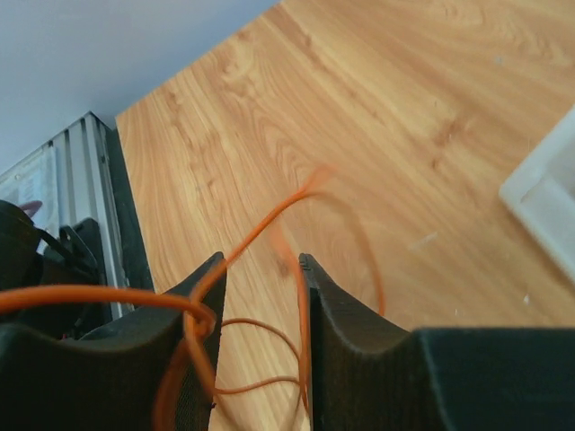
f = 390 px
The surface at (297, 73) has a depth from the camera of 416 mm.
Measured from the camera, the surface at (190, 321) is 84 mm away.
Between the surface at (451, 150) and the surface at (190, 321), the distance is 272 mm.
From the look of it, the surface at (211, 298) is 106 mm from the camera.
Looking at the surface at (451, 150) and the surface at (183, 379), what sits nearer the lens is the surface at (183, 379).
The surface at (336, 198) and the surface at (183, 379) are 254 mm apart.
